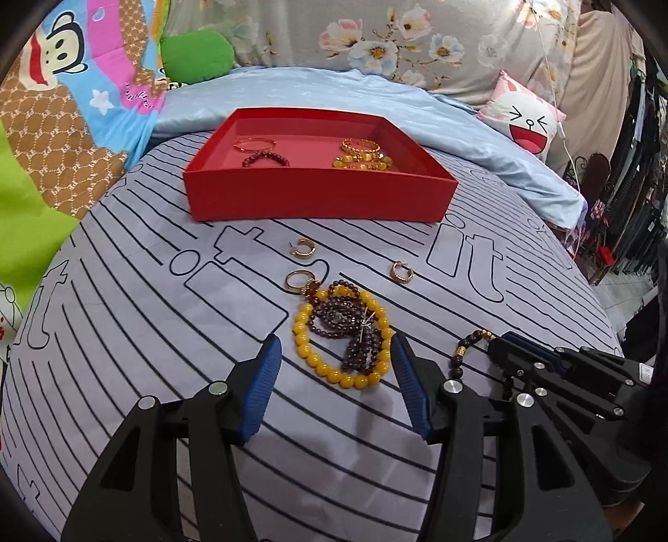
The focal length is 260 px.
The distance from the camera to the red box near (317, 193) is 0.200 m.
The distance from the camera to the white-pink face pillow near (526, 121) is 0.715 m.
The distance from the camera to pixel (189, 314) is 0.143 m.
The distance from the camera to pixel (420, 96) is 0.814 m.
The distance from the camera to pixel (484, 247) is 0.235 m.
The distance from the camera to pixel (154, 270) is 0.160 m.
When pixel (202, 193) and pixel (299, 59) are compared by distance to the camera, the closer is pixel (202, 193).
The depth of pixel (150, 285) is 0.151 m.
